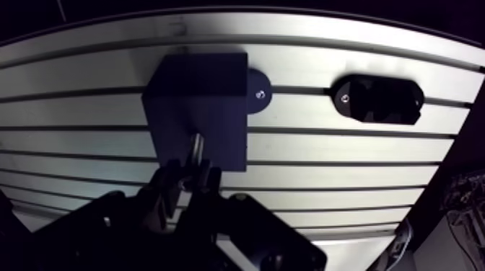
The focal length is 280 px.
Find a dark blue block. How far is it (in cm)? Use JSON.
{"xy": [194, 94], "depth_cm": 18.3}
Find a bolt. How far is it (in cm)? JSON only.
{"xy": [260, 94], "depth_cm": 24.9}
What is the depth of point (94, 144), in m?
0.315
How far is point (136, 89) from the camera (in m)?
0.264
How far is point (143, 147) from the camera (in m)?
0.313
